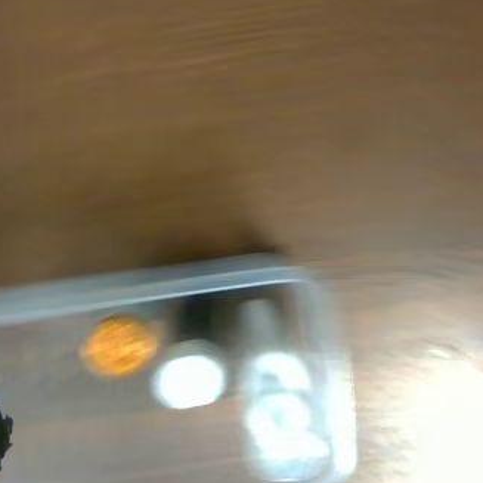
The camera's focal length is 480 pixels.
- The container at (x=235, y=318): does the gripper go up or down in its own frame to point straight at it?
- Shift down.
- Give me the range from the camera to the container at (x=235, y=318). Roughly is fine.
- It's about 36 cm away.
